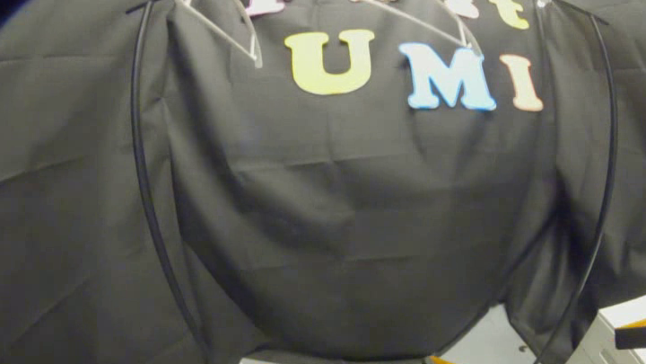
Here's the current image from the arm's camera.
Prompt: Say how far the surface at (523, 119) is from the surface at (290, 341).
[a] 32 centimeters [b] 69 centimeters [c] 147 centimeters
Response: c

Prompt: So how far away from us is the surface at (353, 230) in this picture?
[a] 193 centimeters [b] 96 centimeters
Response: b

Prompt: Estimate the true distance between the surface at (433, 81) and the surface at (353, 230).
[a] 143 centimeters [b] 307 centimeters [c] 31 centimeters [d] 67 centimeters
Response: d

Prompt: What's the distance between the surface at (115, 337) and the surface at (333, 63)?
[a] 29 centimeters [b] 135 centimeters [c] 63 centimeters
Response: b

Prompt: Seen from the camera, which is farther off, the surface at (290, 341) or the surface at (115, 337)?
[a] the surface at (290, 341) [b] the surface at (115, 337)
Response: a

Prompt: Please tell me the depth of the surface at (225, 220) as seen from the camera.
[a] 162 centimeters [b] 257 centimeters [c] 64 centimeters [d] 102 centimeters
Response: d

